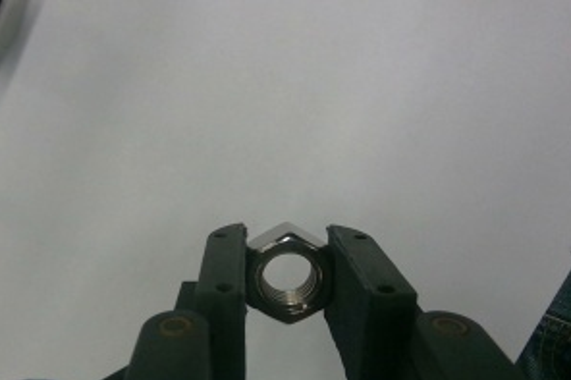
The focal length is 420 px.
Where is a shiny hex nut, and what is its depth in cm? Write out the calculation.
Position in the image: (288, 303)
Opposite edges: (289, 224), (289, 323)
Size in the image = 323 - 224 = 99 px
Real size ≈ 2.2 cm
Distance from the camera = focal length * real size / size in the image = 420 * 2.2 / 99 = 9.3 cm
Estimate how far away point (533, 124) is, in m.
0.138
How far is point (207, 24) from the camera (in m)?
0.141
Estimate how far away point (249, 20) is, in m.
0.140
